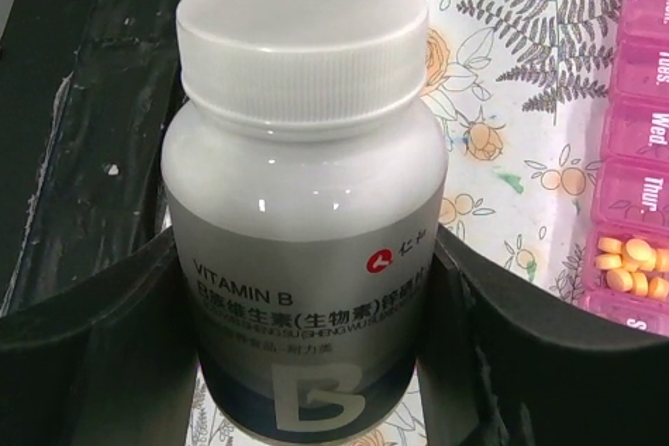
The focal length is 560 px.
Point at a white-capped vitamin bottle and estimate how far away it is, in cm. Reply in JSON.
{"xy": [306, 158], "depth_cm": 7.9}
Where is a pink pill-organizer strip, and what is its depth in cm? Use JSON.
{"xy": [657, 130], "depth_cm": 23.2}
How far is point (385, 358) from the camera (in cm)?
10.1
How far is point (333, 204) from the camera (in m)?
0.080
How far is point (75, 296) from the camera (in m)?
0.087
